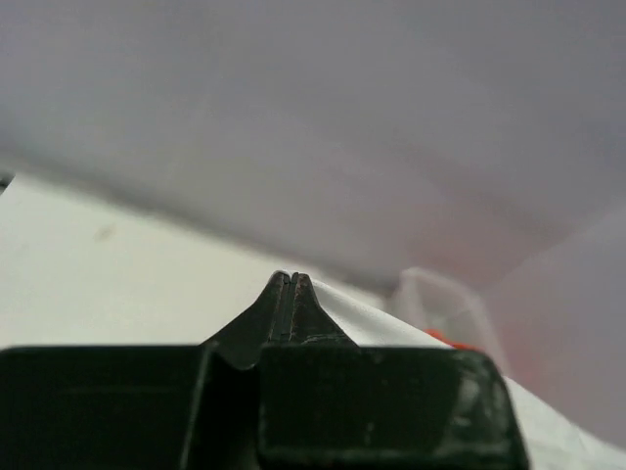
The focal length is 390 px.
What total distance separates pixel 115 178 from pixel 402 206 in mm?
540

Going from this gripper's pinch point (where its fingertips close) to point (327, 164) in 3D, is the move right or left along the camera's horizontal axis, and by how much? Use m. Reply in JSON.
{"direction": "right", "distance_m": 0.044}

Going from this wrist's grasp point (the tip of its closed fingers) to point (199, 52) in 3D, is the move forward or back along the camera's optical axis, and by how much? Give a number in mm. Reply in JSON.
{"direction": "forward", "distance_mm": 377}

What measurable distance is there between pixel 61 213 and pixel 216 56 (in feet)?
1.230

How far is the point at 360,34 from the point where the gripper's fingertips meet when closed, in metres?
0.489

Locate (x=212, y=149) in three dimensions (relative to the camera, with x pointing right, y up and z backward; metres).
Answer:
(-0.155, 0.149, -0.642)

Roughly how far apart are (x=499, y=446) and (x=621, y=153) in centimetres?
93.3

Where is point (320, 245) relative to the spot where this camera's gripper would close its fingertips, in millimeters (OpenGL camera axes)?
(38, 2, -694)

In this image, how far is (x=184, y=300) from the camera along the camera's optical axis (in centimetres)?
67.3

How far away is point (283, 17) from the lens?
0.503 metres

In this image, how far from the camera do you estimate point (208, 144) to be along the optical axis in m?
0.634

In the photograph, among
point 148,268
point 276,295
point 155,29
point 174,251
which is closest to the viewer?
point 276,295

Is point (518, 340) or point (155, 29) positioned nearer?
point (155, 29)

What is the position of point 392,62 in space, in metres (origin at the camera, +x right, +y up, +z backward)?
(0.128, 0.259, -0.560)

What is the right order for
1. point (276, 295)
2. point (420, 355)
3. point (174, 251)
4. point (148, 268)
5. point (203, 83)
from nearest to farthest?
point (420, 355), point (276, 295), point (203, 83), point (148, 268), point (174, 251)

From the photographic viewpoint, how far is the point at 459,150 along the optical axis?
68.9 centimetres

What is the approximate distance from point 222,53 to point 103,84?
18.0cm

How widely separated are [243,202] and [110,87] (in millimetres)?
287

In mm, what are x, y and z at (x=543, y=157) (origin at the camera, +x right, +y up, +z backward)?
(448, 154, -717)

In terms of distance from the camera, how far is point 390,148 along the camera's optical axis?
67.2 centimetres

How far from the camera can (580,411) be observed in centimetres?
73.8

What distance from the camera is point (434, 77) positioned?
23.00 inches

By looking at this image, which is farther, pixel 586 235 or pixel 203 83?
pixel 586 235

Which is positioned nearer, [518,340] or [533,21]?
[533,21]

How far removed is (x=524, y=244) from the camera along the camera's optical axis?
905mm

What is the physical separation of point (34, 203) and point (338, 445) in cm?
75.4

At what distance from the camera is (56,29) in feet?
1.610
